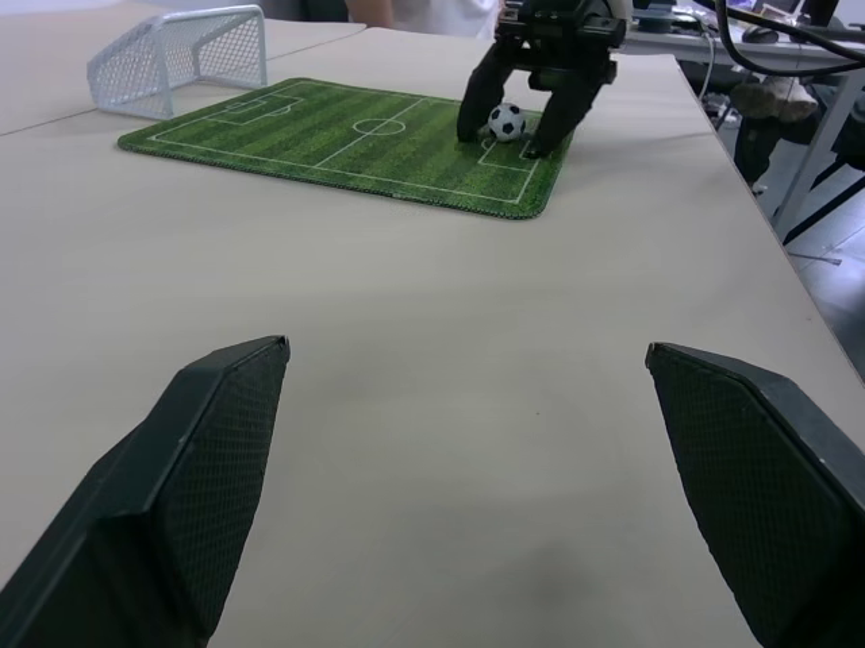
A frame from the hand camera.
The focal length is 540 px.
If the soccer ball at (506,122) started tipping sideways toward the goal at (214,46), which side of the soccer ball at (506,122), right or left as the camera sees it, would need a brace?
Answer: left
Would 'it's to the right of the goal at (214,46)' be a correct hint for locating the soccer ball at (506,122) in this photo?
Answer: yes
